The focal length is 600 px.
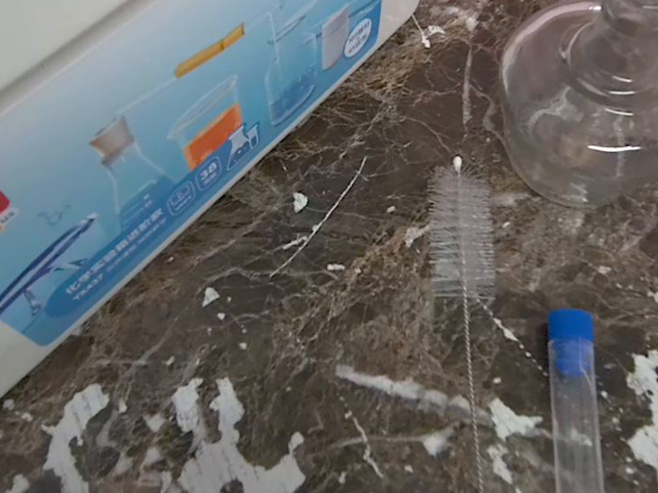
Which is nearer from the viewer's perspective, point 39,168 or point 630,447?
point 39,168

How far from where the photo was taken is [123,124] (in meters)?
0.175

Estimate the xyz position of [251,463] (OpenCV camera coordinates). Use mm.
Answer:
(-27, 69, 220)

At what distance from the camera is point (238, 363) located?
23.4 centimetres

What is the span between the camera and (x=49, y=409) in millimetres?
231

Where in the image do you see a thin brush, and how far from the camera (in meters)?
[462,232], 0.236 meters

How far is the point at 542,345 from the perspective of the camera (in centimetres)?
23.0

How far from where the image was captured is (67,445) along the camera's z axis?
0.742ft

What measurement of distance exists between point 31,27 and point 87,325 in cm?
13.9

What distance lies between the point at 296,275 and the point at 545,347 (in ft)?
0.327

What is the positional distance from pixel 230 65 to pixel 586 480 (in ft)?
0.576

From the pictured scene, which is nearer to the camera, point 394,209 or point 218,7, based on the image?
point 218,7

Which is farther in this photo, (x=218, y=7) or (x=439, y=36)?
(x=439, y=36)

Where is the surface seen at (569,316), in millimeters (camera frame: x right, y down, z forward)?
(87, 23, 219)

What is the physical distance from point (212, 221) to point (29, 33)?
13.4 centimetres

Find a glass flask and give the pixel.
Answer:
(605, 102)

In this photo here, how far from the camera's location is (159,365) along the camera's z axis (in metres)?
0.235

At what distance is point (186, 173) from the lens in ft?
0.716

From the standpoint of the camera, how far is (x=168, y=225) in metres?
0.232
